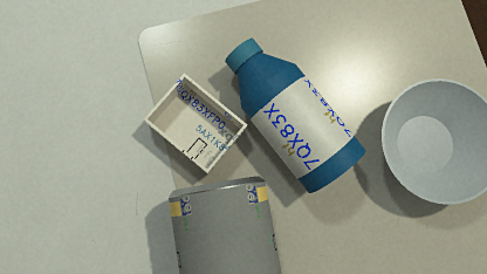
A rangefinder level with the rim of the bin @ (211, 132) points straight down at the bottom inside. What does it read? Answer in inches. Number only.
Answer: 1
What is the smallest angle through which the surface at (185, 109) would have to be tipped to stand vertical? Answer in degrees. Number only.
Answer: 90
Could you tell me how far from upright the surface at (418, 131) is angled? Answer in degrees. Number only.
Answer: 90
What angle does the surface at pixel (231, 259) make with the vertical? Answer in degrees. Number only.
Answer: 88
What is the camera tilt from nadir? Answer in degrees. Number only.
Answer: 9
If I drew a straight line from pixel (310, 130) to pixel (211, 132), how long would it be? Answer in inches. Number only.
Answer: 4
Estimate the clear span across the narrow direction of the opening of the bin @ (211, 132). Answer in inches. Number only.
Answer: 2
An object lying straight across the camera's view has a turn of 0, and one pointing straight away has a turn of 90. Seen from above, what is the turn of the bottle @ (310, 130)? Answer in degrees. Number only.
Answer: 52
